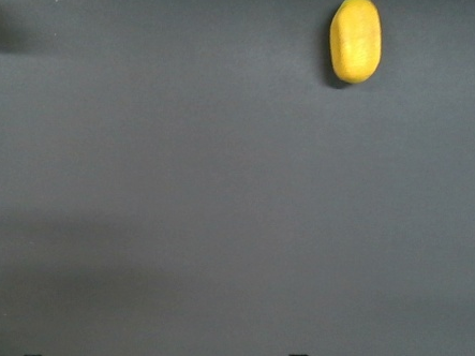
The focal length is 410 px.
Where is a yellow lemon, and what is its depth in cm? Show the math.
Location: (355, 28)
Edges: (330, 39), (381, 39)
Apparent size = 381 - 330 = 51 px
Physical size ≈ 4.9 cm
Distance from the camera = focal length × physical size / apparent size = 410 × 4.9 / 51 = 39.4 cm
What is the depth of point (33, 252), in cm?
53.3
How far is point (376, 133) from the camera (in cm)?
48.3
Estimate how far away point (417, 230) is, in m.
0.510
